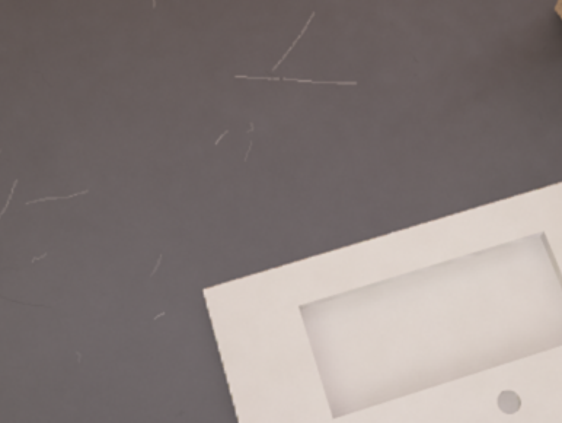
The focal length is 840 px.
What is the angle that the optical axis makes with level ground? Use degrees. 69
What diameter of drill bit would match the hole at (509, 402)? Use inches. 0.3
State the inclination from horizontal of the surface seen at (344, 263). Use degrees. 0
